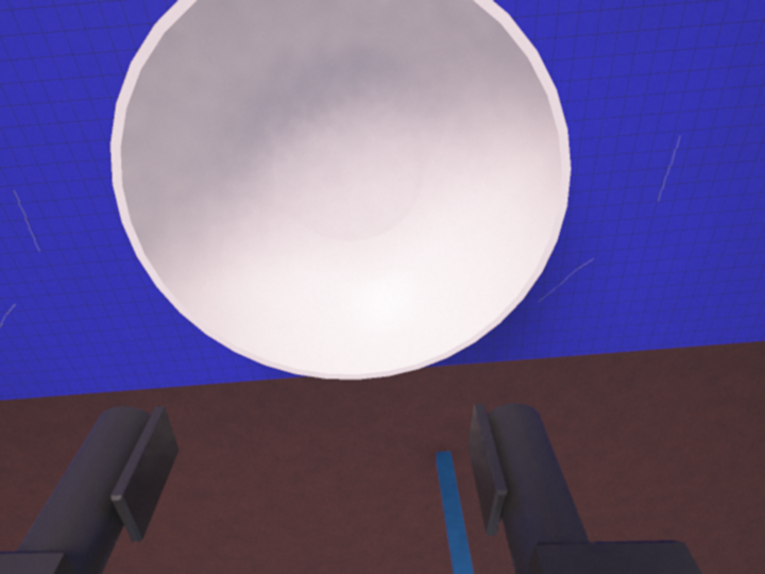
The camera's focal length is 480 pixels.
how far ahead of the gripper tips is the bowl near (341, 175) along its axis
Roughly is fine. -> About 5 in.
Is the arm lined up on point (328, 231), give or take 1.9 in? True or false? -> true
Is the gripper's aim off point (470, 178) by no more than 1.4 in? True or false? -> false
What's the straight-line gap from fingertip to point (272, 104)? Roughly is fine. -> approx 6 in
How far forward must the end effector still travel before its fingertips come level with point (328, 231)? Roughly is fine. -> 5 in in the pointing direction.
